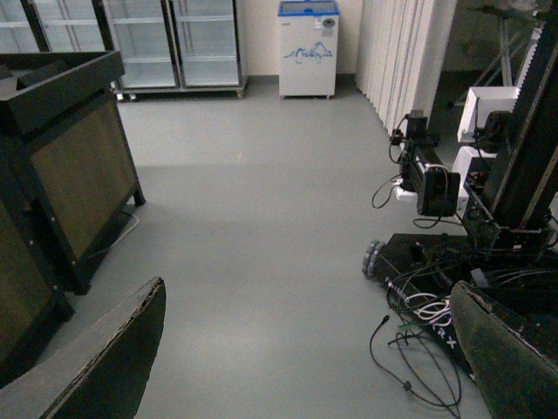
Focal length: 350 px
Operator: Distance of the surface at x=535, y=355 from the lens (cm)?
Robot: The surface at x=535, y=355 sits about 7.1 centimeters away.
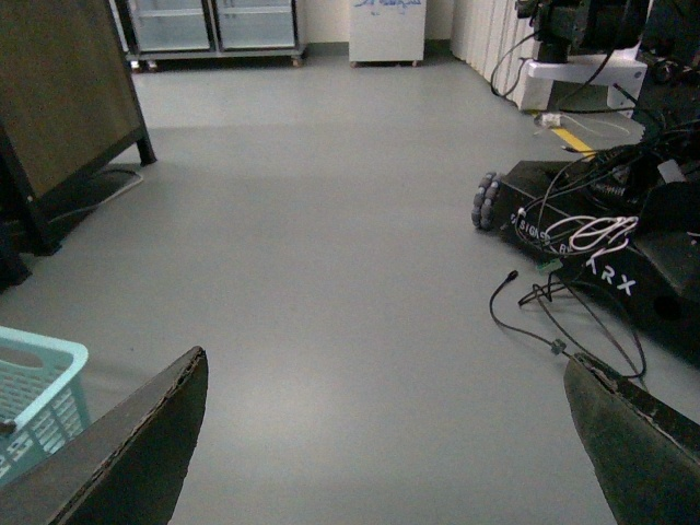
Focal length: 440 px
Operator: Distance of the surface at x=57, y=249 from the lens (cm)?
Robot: The surface at x=57, y=249 sits about 114.7 centimeters away.
